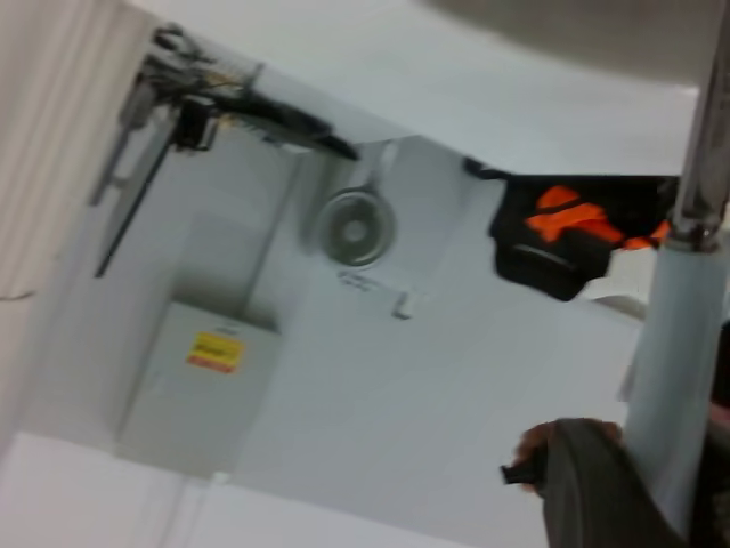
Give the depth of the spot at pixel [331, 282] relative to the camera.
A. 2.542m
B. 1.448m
A
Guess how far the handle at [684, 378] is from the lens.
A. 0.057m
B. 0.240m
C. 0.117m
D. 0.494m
C
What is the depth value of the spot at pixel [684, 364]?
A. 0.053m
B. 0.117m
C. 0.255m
B
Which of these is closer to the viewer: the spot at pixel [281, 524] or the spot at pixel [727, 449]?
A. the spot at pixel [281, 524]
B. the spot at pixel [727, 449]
B
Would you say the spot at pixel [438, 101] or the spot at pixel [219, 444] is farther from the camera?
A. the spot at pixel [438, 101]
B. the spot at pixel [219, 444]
B
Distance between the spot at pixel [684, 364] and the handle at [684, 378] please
0.002m
